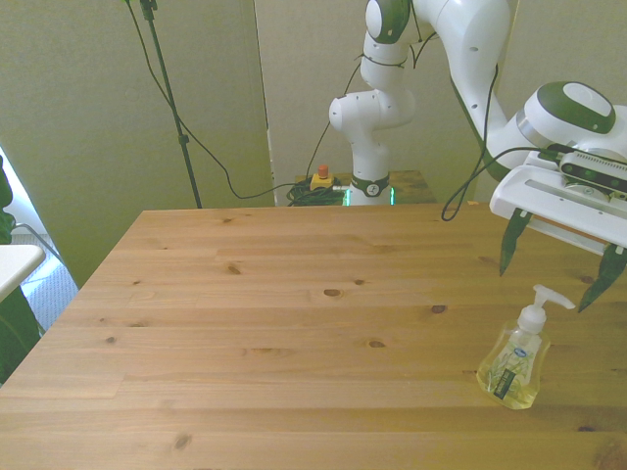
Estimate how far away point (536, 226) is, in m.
0.508
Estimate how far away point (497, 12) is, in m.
0.612
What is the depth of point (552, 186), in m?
0.513
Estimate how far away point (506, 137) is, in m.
0.602
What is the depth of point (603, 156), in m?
0.498
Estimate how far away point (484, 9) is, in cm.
61.1
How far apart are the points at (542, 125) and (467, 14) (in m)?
0.232
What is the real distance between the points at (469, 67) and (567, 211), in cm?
31.8
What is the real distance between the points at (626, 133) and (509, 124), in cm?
14.6
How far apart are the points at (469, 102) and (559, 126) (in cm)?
18.6
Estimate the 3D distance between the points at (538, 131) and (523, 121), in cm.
2.7
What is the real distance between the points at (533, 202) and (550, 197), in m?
0.024
